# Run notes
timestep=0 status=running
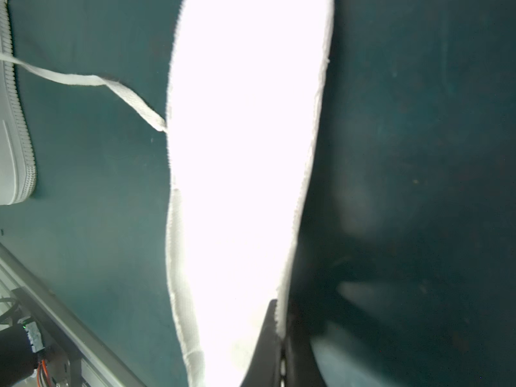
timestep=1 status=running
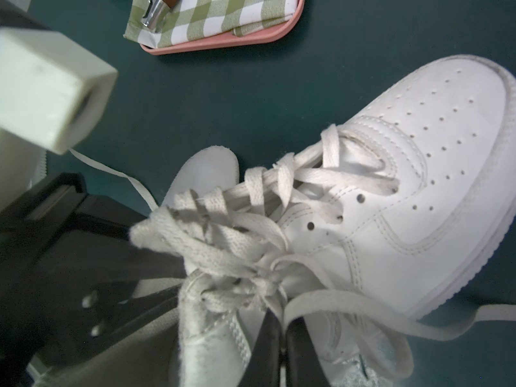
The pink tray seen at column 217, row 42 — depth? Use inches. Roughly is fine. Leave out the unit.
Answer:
9
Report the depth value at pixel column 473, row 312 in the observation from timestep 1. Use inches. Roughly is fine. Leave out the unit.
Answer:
5
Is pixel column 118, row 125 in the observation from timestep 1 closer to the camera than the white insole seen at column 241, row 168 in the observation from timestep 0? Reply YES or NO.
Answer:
NO
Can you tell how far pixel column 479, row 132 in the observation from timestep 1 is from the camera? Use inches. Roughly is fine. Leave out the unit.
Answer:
4
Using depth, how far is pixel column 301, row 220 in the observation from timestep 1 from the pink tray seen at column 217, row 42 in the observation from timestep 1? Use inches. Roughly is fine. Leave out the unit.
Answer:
9
